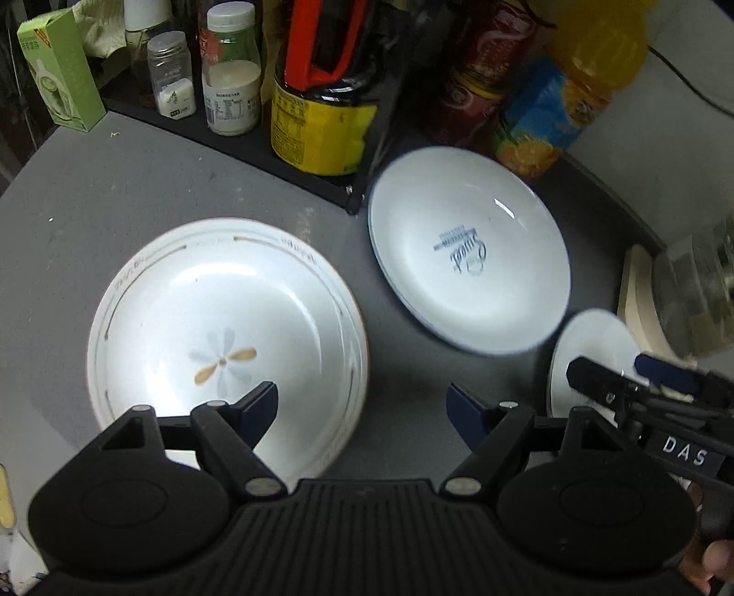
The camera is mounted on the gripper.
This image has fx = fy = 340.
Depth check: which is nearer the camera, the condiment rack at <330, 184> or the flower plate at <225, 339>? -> the flower plate
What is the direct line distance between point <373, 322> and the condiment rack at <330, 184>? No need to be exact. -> 12 cm
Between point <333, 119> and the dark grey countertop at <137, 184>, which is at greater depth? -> the dark grey countertop at <137, 184>
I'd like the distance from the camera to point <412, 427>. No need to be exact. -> 24 cm
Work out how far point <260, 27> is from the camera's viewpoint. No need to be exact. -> 19 cm
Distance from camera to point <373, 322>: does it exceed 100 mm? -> yep
